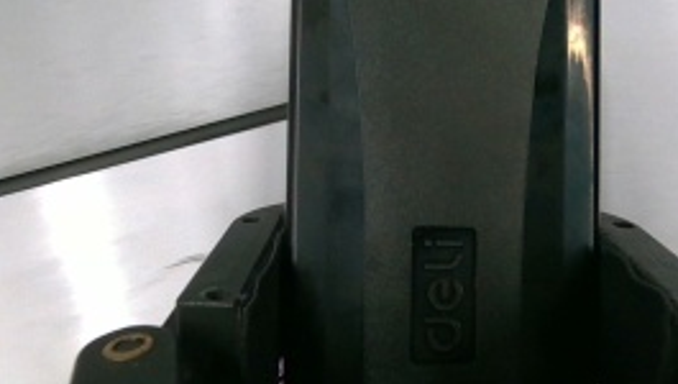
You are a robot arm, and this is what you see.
- Please report the distance between the lens and the black deli eraser at (443, 216). Report lengths in inches.
- Approx. 3.0 inches
- Compared with the surface at (553, 316), is the surface at (21, 188) farther from the camera?
- Yes
- Does the gap between the lens and the surface at (617, 206) exceed 3 inches?
- Yes
- Tell me the distance from the viewpoint to the surface at (141, 267). Report lengths in inches.
- Approx. 4.5 inches
- Compute the norm of the vector from the black deli eraser at (443, 216) to the surface at (141, 267). Report lengths in inches.
- Approx. 2.7 inches
- Give me the direct distance from the surface at (617, 206) to the surface at (461, 344). Report lengths in inches.
- Approx. 2.7 inches
- How far into the scene is the surface at (264, 218), counting from the camera? Report lengths in inches.
- Approx. 3.5 inches
